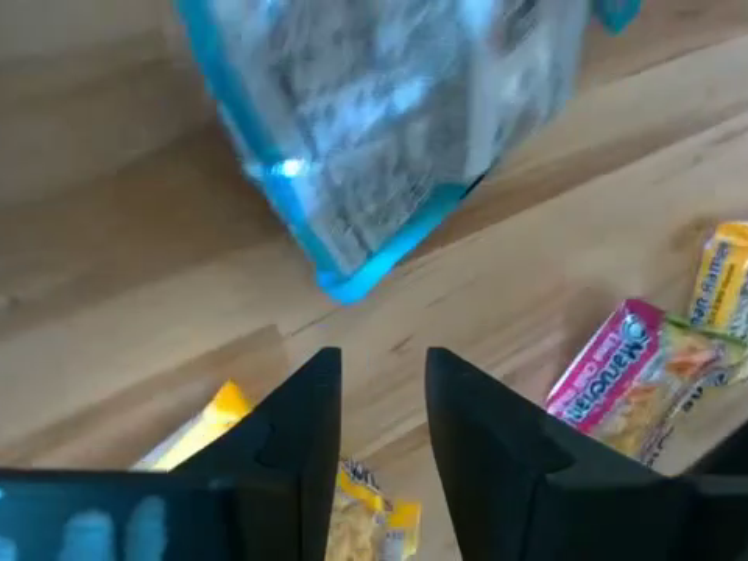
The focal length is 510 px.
If a sideways scanning beam hits the blue-edged yellow packet seen at [374, 521] after the pink-printed packet seen at [647, 359], is it travelling toward the left or right?
=> left
If a divider were set up midway between the pink-printed packet seen at [647, 359] and the blue-edged yellow packet seen at [374, 521], which compartment would the pink-printed packet seen at [647, 359] end up in, from the camera's view: left or right?
=> right
